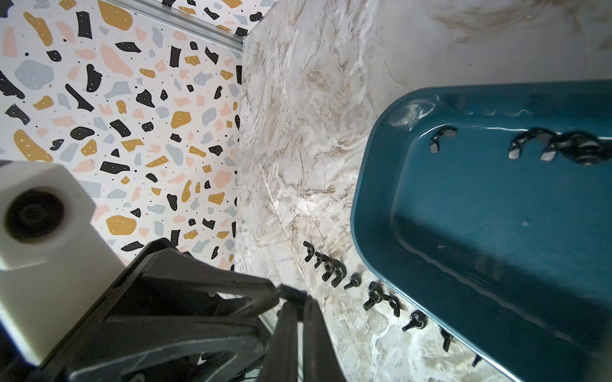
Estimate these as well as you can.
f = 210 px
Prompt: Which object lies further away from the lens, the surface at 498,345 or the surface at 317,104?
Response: The surface at 317,104

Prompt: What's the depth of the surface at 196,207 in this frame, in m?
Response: 0.701 meters

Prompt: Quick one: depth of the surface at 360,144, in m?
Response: 0.307 meters

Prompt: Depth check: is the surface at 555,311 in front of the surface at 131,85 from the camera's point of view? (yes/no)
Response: Yes

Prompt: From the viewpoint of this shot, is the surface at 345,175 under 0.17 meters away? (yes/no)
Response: No

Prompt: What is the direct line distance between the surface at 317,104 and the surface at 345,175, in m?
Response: 0.136 meters

